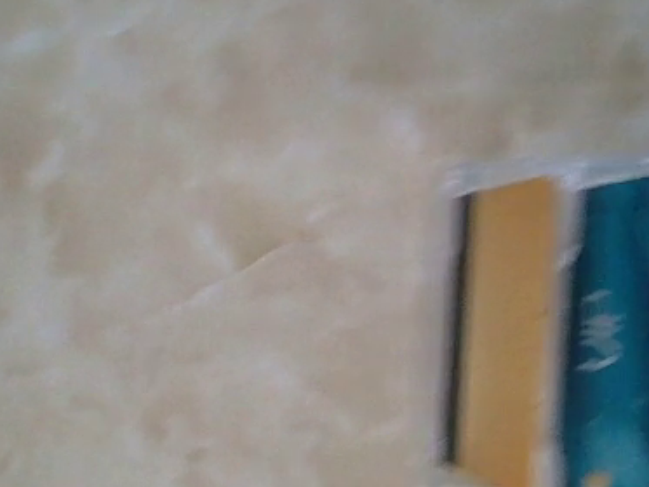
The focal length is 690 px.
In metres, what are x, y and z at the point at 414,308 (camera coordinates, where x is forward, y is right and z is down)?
(0.235, 0.031, 0.023)

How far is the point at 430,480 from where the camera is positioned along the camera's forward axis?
225mm

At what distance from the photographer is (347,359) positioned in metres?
0.242

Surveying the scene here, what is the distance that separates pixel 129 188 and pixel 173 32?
6.5cm

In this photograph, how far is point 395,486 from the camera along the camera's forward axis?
23.0 centimetres

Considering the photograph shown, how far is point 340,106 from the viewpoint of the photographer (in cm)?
25.5

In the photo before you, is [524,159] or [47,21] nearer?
[524,159]

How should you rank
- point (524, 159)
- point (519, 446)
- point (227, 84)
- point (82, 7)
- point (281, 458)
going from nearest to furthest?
point (519, 446)
point (524, 159)
point (281, 458)
point (227, 84)
point (82, 7)

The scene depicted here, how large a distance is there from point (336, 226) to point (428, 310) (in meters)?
0.046

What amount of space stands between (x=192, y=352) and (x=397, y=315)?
0.084 meters

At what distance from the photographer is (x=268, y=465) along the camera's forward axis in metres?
0.249

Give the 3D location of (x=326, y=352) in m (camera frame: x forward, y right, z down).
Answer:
(0.246, 0.001, 0.039)

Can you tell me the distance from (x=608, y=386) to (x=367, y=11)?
0.158 meters

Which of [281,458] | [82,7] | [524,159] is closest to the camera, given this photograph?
[524,159]

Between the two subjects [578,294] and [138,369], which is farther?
[138,369]

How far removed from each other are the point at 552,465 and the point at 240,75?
183mm

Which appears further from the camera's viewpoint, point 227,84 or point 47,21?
point 47,21

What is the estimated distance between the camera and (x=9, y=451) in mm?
297

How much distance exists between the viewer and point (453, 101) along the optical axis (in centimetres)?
23.9

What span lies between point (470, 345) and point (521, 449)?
0.038m

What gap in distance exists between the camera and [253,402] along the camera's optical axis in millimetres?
255

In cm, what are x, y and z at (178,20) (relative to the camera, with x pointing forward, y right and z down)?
(28.7, -5.8, -8.8)

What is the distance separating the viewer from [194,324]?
0.880 ft
